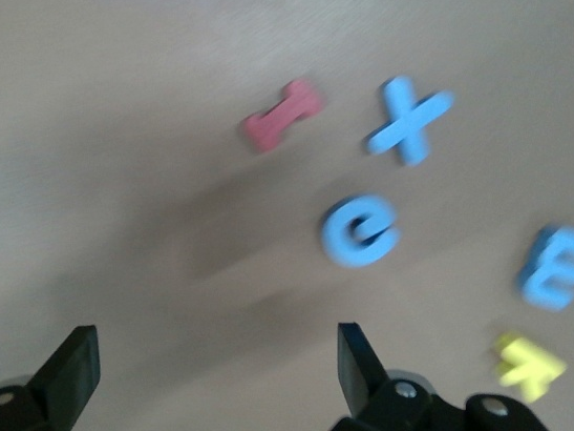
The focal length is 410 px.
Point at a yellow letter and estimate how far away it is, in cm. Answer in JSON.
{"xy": [526, 365], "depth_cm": 20.3}
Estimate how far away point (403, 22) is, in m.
0.174
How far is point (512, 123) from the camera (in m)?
0.185
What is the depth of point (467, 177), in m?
0.190
